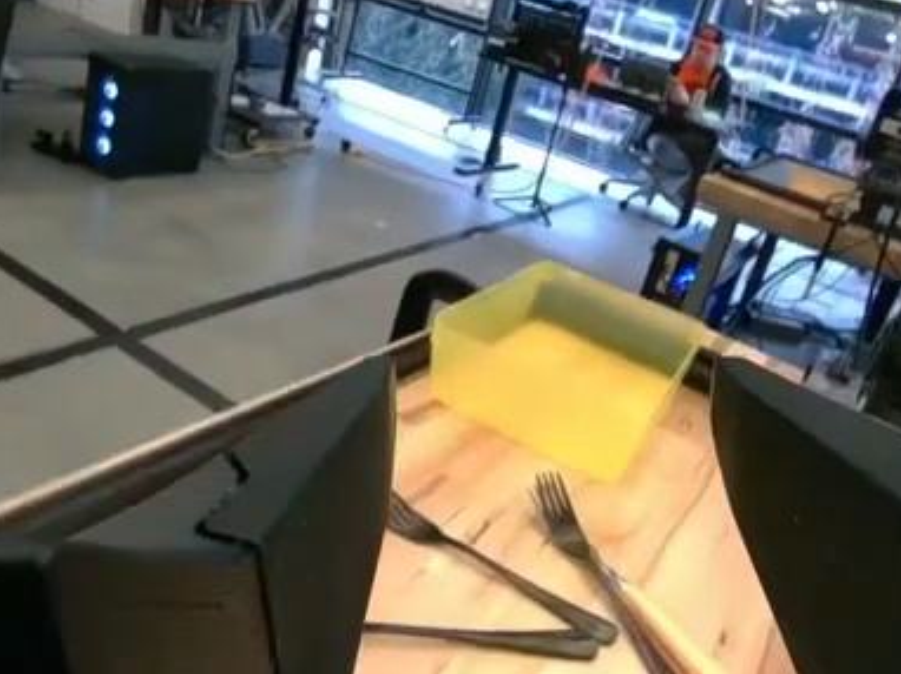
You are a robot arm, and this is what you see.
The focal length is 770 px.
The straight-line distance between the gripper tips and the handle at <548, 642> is 355 millimeters.
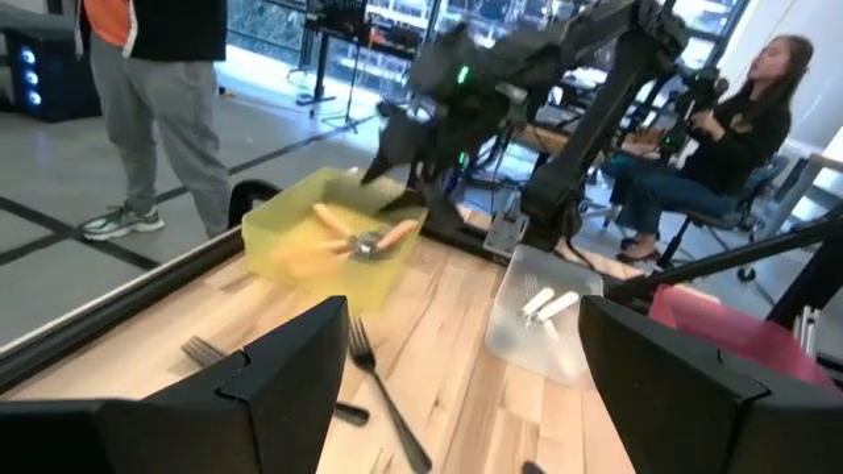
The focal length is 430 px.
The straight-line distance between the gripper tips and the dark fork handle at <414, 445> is 299 millimeters.
